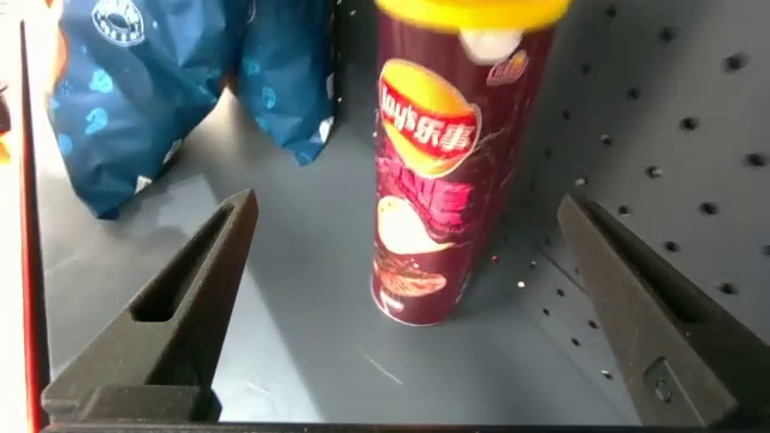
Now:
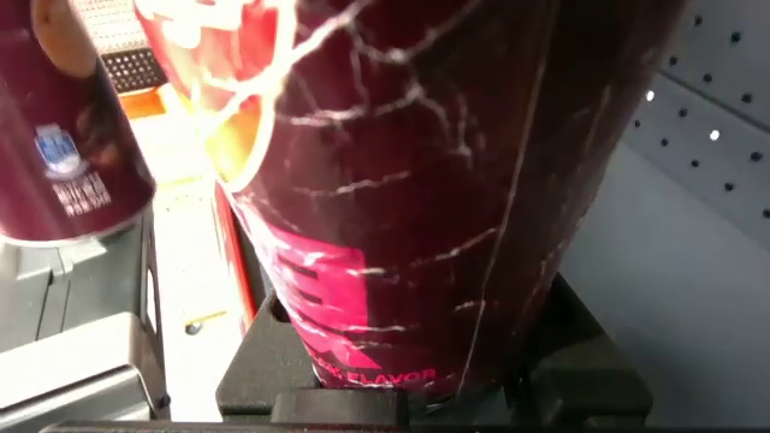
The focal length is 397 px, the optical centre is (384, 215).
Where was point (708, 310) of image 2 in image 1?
[451, 347]
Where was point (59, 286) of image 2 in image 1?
out of view
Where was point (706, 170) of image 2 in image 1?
hidden
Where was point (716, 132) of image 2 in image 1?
hidden
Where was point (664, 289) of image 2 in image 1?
[421, 332]
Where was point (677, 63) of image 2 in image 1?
hidden
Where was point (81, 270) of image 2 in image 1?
out of view
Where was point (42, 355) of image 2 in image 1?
out of view
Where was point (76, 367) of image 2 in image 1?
out of view
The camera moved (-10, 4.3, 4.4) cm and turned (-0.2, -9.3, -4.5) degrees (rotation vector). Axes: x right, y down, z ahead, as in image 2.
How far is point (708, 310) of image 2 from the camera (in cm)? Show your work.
Same point in image 1: (451, 347)
Lens distortion: small
With the camera's turn undone = (451, 347) rotated by (0.2, 9.3, 4.5) degrees = (508, 358)
Disparity in x = 508 - 708 = -200 px
Pixels from centre = 508 - 384 = 124 px
Depth = (focal length * move right - pixels from centre * move ahead) / disparity = (397 * (-10) - 124 * 4.4) / (-200) = (-3970 - 545.6) / (-200) = -4515.6 / (-200) = 22.6 cm
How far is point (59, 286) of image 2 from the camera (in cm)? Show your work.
Same point in image 1: out of view, so can't triangulate
Estimated depth: about 33.1 cm
